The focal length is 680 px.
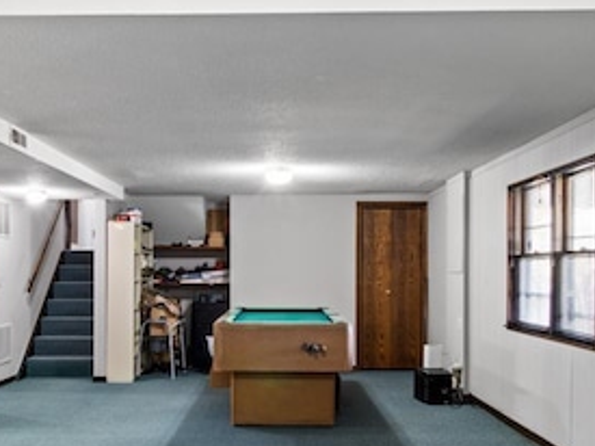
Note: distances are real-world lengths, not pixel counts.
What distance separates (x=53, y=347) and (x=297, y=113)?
5266 mm

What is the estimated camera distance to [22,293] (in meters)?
7.90

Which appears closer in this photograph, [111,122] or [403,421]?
[111,122]

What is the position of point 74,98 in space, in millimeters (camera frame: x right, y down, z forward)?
(-1255, -685, 3849)

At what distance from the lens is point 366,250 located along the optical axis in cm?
871

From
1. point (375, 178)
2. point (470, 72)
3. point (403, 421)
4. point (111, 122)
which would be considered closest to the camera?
point (470, 72)

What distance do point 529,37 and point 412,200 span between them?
5907 millimetres

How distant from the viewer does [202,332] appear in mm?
8603

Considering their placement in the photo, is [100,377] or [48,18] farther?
[100,377]

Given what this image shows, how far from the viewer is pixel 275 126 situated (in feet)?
15.2

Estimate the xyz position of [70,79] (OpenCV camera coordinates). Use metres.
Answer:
(-1.15, -0.71, 3.45)

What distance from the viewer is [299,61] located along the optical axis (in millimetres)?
3207

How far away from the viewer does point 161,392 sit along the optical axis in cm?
687

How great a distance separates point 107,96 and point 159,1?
1.31 metres

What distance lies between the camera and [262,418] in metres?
5.36

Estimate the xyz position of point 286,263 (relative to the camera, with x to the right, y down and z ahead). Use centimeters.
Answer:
(-15, 53, 869)

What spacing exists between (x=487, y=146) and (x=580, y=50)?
2.27 metres

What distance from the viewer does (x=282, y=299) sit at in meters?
8.68

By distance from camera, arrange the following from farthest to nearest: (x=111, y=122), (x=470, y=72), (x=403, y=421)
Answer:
(x=403, y=421) > (x=111, y=122) > (x=470, y=72)

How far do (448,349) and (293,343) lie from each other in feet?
8.54

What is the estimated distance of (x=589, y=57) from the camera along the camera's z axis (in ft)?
10.5

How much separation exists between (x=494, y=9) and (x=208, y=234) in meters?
6.91

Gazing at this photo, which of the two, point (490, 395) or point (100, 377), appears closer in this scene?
point (490, 395)
